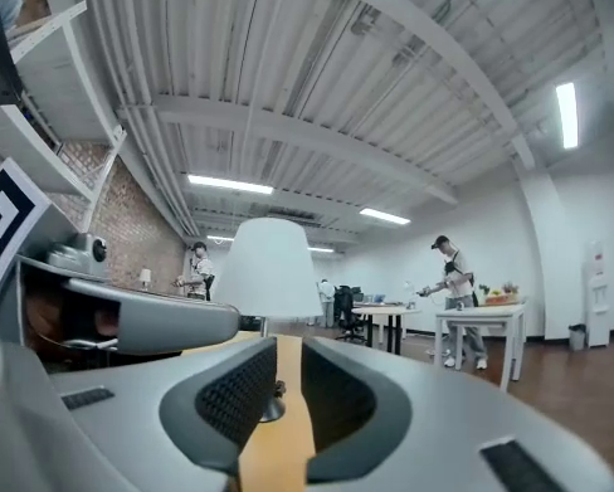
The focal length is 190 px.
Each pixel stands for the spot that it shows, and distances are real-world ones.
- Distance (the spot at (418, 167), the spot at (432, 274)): 214 cm
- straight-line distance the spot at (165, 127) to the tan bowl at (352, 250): no tan bowl visible
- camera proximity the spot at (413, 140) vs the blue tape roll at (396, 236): no blue tape roll in this image
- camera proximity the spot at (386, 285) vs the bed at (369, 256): not in view
